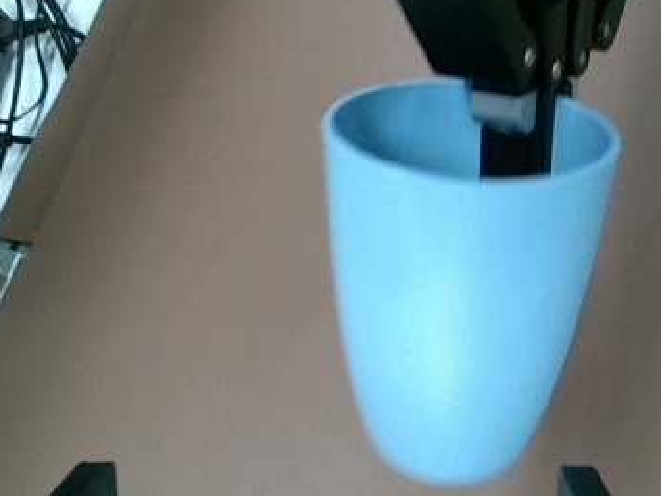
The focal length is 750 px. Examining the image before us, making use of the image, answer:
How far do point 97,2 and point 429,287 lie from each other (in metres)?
0.606

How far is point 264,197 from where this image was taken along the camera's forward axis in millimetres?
597

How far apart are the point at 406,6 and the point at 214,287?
36.9 cm

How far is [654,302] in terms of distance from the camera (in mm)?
491

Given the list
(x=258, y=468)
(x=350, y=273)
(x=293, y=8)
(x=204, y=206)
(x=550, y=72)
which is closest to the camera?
(x=550, y=72)

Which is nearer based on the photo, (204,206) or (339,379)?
(339,379)

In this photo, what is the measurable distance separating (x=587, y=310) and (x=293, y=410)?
0.214 meters

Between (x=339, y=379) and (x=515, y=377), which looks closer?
(x=515, y=377)

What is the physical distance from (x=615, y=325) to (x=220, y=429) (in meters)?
0.281

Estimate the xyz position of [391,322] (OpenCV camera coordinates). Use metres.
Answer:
(0.022, 0.026, 0.268)

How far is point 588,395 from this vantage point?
0.482 m

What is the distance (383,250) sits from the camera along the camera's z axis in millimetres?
255

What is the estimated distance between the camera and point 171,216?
60.9 centimetres

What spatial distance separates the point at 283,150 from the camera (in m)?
0.610

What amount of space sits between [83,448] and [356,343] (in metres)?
0.336

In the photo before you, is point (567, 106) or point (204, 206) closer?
point (567, 106)

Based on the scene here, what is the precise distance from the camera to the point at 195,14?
2.253 feet

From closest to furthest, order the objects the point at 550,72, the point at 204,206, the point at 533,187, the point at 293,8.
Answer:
the point at 533,187, the point at 550,72, the point at 204,206, the point at 293,8

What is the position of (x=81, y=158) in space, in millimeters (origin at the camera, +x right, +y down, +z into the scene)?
(-212, -77, 650)

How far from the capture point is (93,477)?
148mm

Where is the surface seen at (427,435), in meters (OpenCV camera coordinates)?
(0.037, 0.071, 0.287)

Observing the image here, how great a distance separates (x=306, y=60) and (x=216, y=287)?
0.212 m

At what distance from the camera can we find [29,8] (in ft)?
2.443
